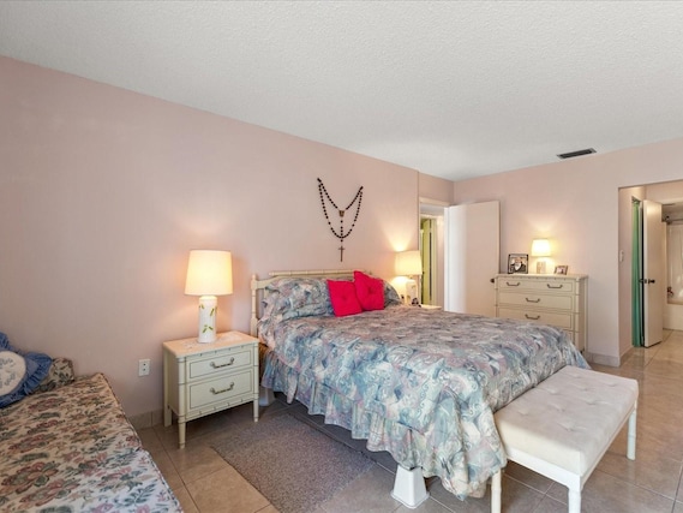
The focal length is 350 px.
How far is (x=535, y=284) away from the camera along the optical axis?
159 inches

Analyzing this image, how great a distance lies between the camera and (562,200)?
13.8 ft

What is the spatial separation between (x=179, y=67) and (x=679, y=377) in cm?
510

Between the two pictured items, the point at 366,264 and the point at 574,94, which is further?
the point at 366,264

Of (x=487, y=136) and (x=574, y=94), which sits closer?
(x=574, y=94)

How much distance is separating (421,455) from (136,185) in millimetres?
2531

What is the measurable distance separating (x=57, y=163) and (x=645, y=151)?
5.22 metres

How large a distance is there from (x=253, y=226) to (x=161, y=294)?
930mm

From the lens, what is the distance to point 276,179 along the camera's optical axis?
329 cm

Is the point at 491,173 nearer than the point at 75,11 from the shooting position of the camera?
No

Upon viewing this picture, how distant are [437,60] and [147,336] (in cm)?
274

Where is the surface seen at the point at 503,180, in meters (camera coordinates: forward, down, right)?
(4.76, -1.06, 2.28)

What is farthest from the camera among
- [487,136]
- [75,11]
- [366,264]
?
[366,264]

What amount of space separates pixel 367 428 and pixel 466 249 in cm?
374

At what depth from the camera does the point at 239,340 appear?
102 inches

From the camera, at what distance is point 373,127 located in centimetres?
320

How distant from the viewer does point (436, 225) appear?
5855mm

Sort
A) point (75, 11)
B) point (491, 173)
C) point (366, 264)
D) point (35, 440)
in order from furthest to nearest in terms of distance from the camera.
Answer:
point (491, 173)
point (366, 264)
point (75, 11)
point (35, 440)

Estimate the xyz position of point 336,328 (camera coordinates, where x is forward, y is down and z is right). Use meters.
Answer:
(2.50, 0.52, -0.03)

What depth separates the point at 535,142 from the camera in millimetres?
3516

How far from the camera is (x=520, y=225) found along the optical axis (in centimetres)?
460

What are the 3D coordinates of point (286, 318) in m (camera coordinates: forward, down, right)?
(2.86, 0.51, -0.45)

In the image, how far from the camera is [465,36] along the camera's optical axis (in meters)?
1.85
